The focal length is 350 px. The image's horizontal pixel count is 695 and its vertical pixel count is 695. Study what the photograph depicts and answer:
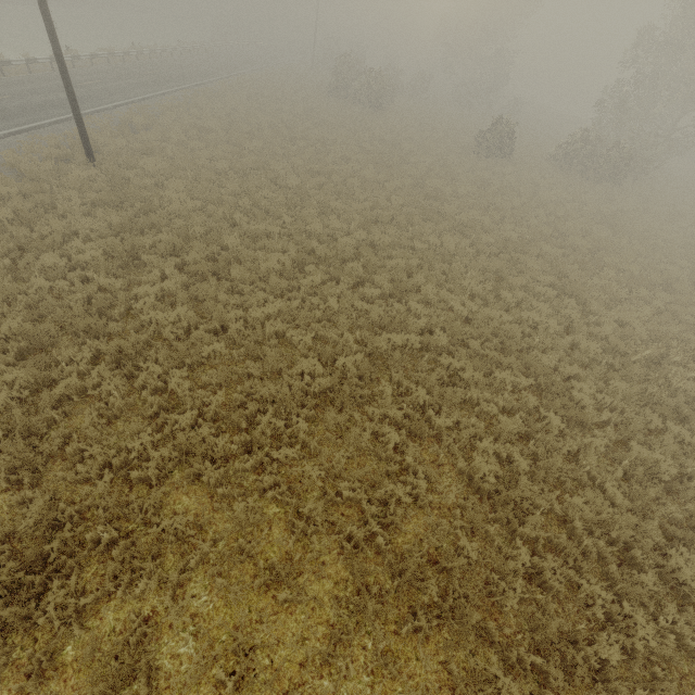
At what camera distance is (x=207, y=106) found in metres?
24.3

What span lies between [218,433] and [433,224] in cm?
1243

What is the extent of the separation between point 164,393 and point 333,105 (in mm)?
31643

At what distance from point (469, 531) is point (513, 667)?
1.84 m

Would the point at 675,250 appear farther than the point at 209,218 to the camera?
Yes

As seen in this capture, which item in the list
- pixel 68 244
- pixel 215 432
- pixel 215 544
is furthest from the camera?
pixel 68 244

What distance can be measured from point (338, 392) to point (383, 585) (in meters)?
3.57

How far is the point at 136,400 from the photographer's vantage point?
23.8 feet

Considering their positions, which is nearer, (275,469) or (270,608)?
(270,608)

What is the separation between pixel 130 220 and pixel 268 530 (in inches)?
416

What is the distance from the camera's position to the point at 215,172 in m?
16.2

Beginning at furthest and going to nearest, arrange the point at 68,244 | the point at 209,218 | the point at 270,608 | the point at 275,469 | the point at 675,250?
the point at 675,250 > the point at 209,218 > the point at 68,244 > the point at 275,469 > the point at 270,608

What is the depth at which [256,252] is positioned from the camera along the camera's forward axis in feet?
38.0

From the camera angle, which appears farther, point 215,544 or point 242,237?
point 242,237

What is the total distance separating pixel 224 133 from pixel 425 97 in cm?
3392

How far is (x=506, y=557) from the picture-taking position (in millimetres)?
6113

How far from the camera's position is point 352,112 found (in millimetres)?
28547

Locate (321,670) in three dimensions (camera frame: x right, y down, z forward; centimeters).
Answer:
(-35, 440, 473)

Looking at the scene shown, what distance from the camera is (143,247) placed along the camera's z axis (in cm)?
1055

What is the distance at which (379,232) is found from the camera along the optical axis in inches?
514

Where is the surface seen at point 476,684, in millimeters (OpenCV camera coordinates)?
(1801, 4719, 4863)
